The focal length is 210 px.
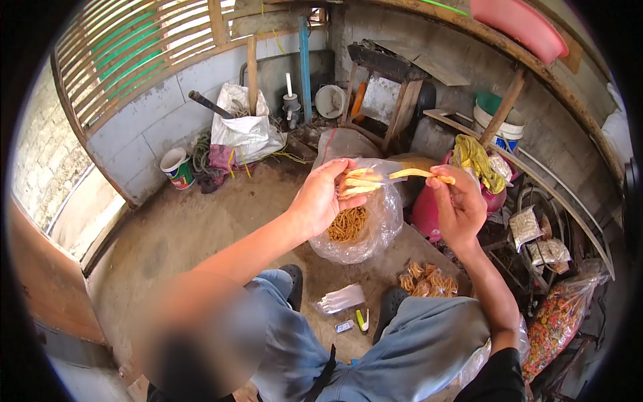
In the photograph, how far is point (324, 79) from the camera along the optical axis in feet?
4.801

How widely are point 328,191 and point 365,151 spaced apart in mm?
794

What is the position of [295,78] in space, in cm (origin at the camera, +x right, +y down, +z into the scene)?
(-20.8, -93.9, 125.9)

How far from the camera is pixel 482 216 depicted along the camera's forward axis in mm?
198

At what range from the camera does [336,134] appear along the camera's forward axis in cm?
102.5

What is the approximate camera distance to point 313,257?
2.760 feet

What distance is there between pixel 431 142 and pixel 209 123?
53.82 inches

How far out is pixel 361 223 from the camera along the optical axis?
2.712 ft

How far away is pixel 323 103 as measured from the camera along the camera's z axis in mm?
1406

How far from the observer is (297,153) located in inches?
45.87

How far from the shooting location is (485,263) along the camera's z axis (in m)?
0.243

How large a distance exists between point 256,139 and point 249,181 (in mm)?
234

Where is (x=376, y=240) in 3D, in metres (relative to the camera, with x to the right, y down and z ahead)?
(0.181, 0.110, 0.699)

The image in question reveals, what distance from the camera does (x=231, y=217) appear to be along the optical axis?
36.69 inches

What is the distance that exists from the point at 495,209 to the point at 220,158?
4.444ft

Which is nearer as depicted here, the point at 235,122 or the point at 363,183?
the point at 363,183

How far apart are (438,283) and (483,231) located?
54.0 centimetres

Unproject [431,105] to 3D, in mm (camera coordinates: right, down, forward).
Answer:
(672, -652, 1049)

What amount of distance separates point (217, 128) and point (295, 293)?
901 mm
